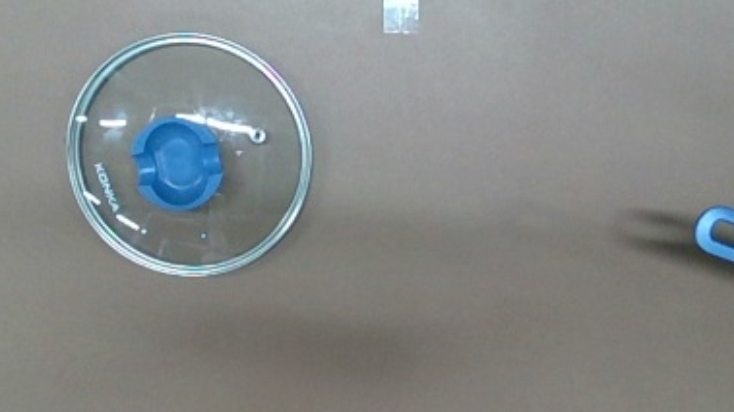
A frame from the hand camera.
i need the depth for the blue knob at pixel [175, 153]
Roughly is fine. 476 mm
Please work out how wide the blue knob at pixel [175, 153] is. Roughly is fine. 52 mm
